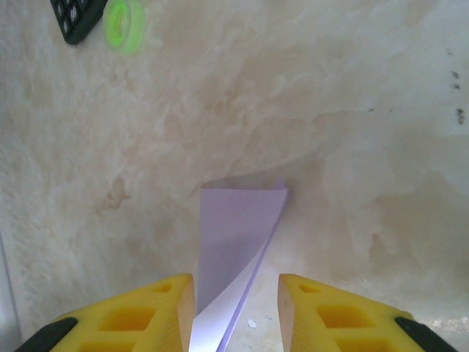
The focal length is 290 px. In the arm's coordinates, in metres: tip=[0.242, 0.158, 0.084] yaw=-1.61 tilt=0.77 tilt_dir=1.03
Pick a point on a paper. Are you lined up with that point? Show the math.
Paper: at (238, 218)
Spot straight below the gripper: (329, 234)
Error right in the picture ≈ -0.060 m
Error up in the picture ≈ 0.000 m
Picture right, in the arm's axes = (cos(yaw), sin(yaw)) = (cos(-1.61), sin(-1.61)) = (-0.039, -0.999)
Picture up, in the arm's axes = (-sin(yaw), cos(yaw)) = (0.999, -0.039)
Move = error right × picture right + error up × picture up = -0.060 × (-0.039, -0.999) + 0.000 × (0.999, -0.039) = (0.002, 0.060) m
New position = tip + move = (0.242, 0.158) + (0.002, 0.060) = (0.244, 0.218) m
Distance to move = √(0.002² + 0.060²) = 0.060 m
Lined up (within 0.02 m)? 0.060 ≥ 0.02, so no
